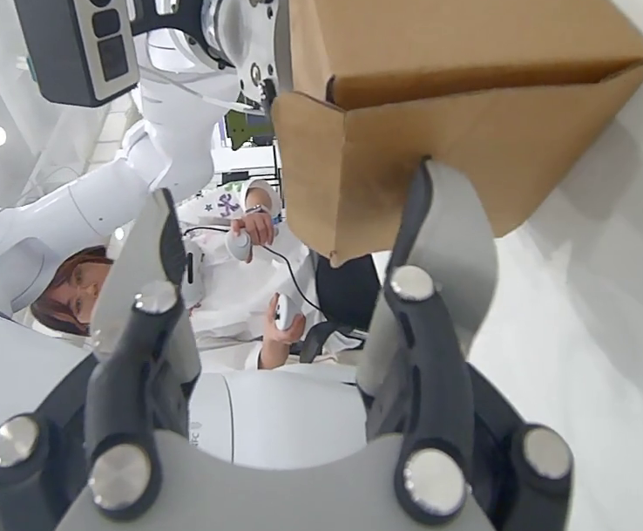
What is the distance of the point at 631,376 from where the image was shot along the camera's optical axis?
5.02 inches

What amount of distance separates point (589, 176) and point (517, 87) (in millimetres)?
51

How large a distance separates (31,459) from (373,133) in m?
0.091

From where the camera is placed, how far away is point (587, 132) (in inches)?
4.43

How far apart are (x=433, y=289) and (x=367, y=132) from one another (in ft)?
0.131

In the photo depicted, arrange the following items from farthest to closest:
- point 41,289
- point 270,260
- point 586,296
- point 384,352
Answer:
point 270,260 → point 41,289 → point 586,296 → point 384,352

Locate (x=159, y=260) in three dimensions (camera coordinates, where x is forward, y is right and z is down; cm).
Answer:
(9.4, -3.7, -0.1)

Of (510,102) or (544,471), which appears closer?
(544,471)

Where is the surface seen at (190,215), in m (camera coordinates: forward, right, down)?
(1.041, -0.331, -0.128)

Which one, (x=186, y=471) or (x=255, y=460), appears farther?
(x=255, y=460)

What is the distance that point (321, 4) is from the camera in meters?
0.098

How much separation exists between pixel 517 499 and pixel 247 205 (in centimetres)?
96.3

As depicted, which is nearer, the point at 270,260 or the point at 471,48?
the point at 471,48

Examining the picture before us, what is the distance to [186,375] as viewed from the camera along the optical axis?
3.58 inches

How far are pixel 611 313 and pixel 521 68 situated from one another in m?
0.082

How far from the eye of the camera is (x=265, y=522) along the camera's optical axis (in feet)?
0.205

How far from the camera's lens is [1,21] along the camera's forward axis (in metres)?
4.230

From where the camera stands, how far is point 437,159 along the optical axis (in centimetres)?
11.0

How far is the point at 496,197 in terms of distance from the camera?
0.449ft

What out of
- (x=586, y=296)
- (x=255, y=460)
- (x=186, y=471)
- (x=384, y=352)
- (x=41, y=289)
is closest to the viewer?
(x=186, y=471)

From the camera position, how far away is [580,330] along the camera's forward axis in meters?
0.147

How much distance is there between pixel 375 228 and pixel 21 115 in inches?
246.13

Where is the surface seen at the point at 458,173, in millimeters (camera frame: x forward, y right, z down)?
(108, 36, -24)
